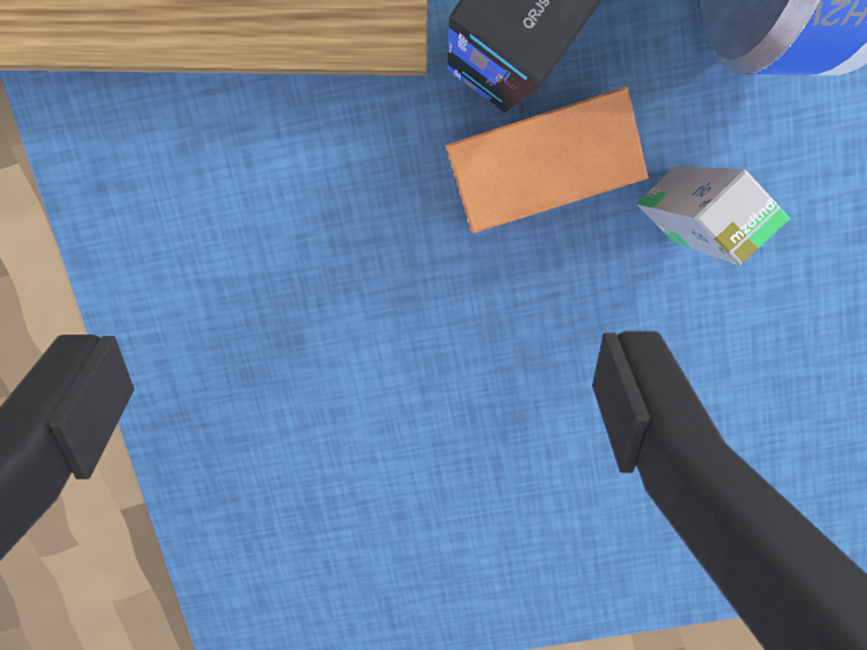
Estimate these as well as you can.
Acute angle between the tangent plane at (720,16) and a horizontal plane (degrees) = 90
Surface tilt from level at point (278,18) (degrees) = 0
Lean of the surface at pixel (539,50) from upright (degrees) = 90
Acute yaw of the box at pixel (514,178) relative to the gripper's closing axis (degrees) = 18
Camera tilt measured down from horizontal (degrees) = 75
